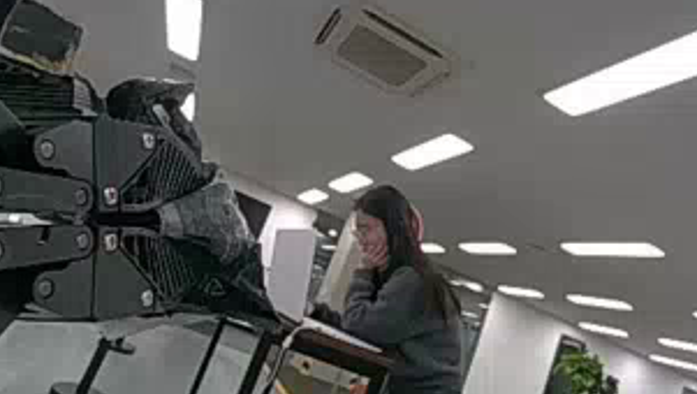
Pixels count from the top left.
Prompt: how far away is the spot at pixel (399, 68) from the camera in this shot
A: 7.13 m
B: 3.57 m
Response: B

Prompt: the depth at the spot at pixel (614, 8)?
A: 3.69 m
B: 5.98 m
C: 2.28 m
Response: C

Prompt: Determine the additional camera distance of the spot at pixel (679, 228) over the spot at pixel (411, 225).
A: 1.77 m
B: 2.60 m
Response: B

